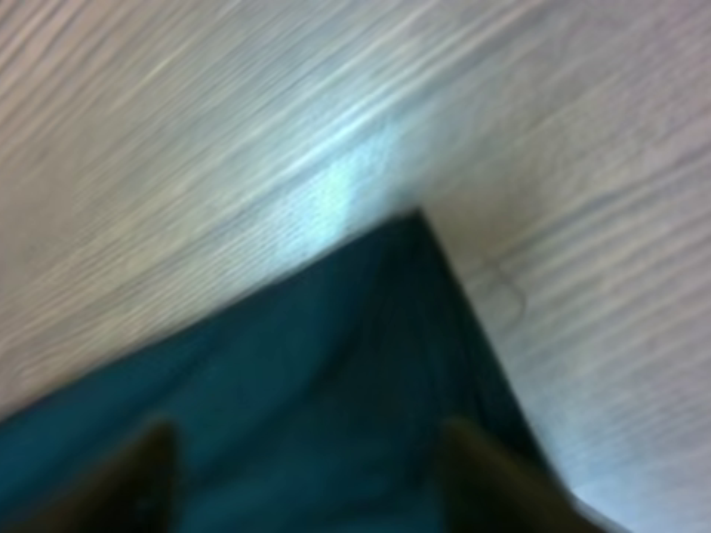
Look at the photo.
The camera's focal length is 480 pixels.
What's the depth of pixel (319, 222) in this frame? around 23.8 centimetres
Say the depth of pixel (448, 169). around 22.8 centimetres
Tell me the distance from the viewpoint to pixel (165, 242). around 24.8 centimetres
how far is pixel (165, 242) from pixel (319, 222) in real life around 8.5 centimetres
How far apart, point to point, are pixel (378, 329) and pixel (217, 480)? around 13.0 centimetres
Identify the one closer to the camera: pixel (217, 480) or pixel (510, 209). pixel (510, 209)
So how far away from us is pixel (454, 218) in this picture? around 23.2 centimetres
